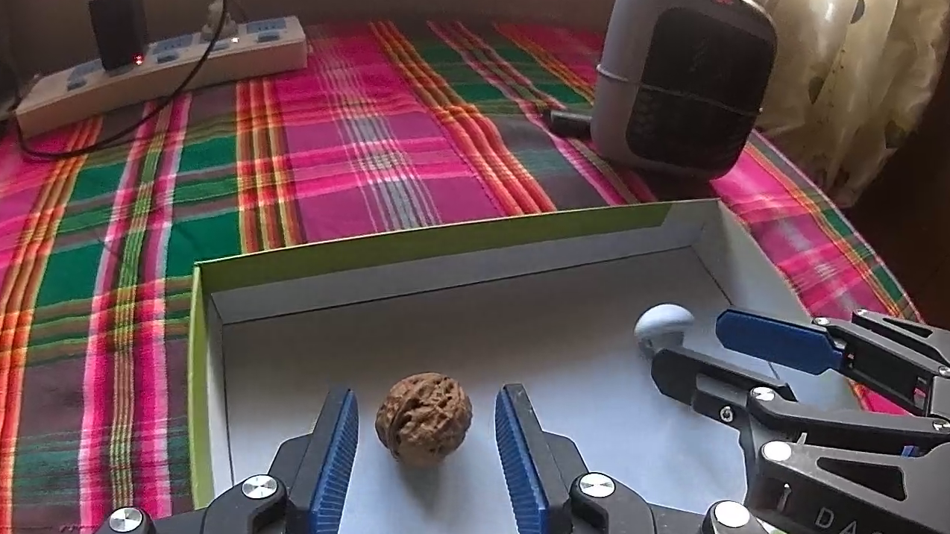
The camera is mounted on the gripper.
The real-world width of the walnut is close to 0.026 meters.
distance from the white mushroom-shaped knob at pixel <664, 324> to the power strip at pixel <262, 48> is roughly 0.321 meters
Between the walnut and the power strip, the object deeper in the scene is the power strip.
